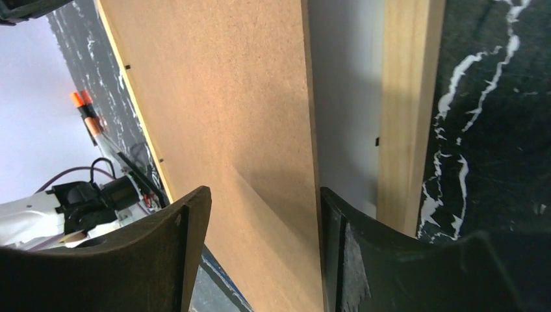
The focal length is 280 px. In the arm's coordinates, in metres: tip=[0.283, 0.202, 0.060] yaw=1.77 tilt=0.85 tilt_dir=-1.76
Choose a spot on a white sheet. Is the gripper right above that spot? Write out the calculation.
White sheet: at (345, 98)
Spot straight below the gripper: (276, 182)
Gap right in the picture ≈ 0.016 m
Gap up in the picture ≈ 0.044 m
Picture right, in the arm's axes = (cos(yaw), sin(yaw)) = (cos(1.77), sin(1.77)) = (-0.198, 0.980)
Picture up, in the arm's axes = (-sin(yaw), cos(yaw)) = (-0.980, -0.198)
Move = gap right × picture right + gap up × picture up = 0.016 × (-0.198, 0.980) + 0.044 × (-0.980, -0.198) = (-0.046, 0.007) m
Goal = tip + move = (0.283, 0.202) + (-0.046, 0.007) = (0.237, 0.209) m
Length of the move = √((-0.046)² + 0.007²) = 0.047 m
Lined up (within 0.02 m)? 0.047 ≥ 0.02, so no
